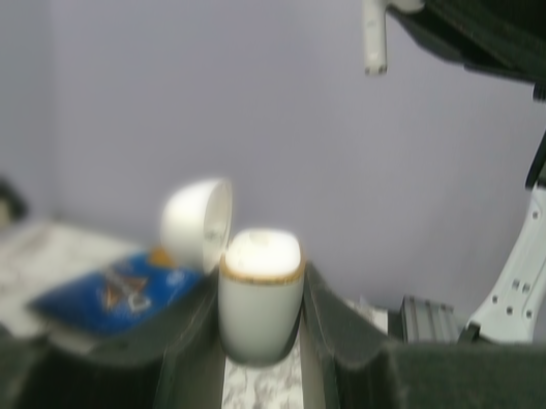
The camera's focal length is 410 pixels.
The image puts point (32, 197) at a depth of 32 inches.
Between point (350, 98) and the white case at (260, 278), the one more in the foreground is the white case at (260, 278).
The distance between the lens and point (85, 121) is 32 inches.
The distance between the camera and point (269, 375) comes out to 21 inches.
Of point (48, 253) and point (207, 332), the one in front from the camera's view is point (207, 332).
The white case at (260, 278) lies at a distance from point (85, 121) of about 32 inches.
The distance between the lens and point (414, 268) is 29 inches.
